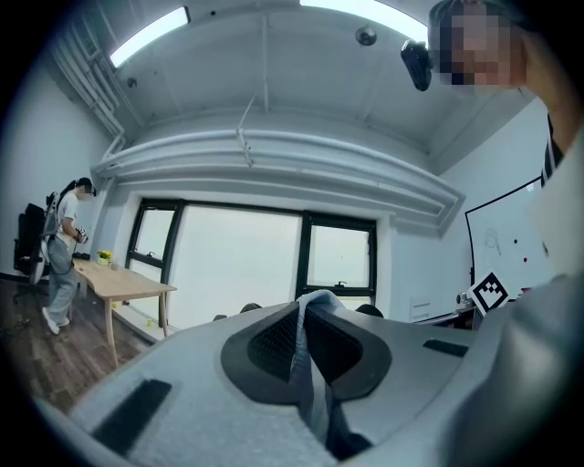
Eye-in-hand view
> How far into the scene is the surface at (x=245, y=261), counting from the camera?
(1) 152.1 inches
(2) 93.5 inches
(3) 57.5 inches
(3) 57.5 inches
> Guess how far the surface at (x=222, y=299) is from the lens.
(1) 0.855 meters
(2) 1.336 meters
(2) 1.336 meters
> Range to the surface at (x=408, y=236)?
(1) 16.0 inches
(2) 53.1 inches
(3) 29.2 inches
(2) 53.1 inches
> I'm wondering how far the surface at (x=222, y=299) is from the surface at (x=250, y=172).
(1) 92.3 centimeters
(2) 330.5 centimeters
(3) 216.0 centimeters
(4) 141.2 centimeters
(4) 141.2 centimeters
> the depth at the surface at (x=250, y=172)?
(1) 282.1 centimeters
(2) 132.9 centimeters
(2) 132.9 centimeters
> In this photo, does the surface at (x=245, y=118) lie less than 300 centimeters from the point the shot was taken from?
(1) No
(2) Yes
(2) Yes
